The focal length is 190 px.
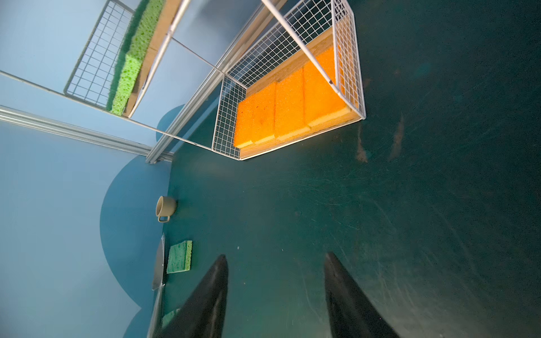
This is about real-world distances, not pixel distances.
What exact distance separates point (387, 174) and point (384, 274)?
10.8 centimetres

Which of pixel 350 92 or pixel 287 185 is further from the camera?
pixel 287 185

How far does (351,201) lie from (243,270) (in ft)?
0.833

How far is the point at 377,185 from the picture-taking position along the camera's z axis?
242 millimetres

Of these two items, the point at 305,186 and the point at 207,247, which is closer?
the point at 305,186

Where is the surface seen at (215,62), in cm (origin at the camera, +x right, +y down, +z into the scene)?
(-15.5, -25.6, 53.9)

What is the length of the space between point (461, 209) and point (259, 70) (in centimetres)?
47.1

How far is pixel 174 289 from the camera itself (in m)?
0.565

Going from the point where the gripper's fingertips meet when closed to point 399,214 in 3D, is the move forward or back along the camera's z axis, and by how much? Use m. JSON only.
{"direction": "forward", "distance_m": 0.122}

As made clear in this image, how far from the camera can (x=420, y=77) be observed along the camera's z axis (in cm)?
23.7

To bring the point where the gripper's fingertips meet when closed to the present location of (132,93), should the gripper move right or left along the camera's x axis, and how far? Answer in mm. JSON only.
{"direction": "left", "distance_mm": 188}

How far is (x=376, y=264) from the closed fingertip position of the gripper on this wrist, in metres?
0.188

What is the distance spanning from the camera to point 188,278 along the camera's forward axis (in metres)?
0.521

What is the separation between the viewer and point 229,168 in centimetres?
50.8

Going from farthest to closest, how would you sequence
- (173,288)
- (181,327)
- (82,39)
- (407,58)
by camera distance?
1. (173,288)
2. (82,39)
3. (407,58)
4. (181,327)

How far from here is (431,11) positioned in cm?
24.5

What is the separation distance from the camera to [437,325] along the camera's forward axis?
177 mm

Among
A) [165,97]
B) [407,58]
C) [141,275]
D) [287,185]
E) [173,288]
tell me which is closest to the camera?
[407,58]

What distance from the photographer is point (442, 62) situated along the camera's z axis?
224 millimetres

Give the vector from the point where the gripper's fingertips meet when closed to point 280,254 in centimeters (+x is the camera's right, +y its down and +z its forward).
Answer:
(1.7, 9.9, 22.7)

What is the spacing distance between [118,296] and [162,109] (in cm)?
62.0

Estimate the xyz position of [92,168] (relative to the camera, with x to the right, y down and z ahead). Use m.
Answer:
(-0.680, 0.031, 0.723)

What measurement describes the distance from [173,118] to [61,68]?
302 millimetres

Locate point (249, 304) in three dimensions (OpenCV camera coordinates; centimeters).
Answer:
(-3.9, 24.6, 34.4)

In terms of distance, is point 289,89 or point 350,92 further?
point 289,89

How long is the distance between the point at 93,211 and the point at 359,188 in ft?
2.892

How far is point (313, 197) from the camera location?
30.4 cm
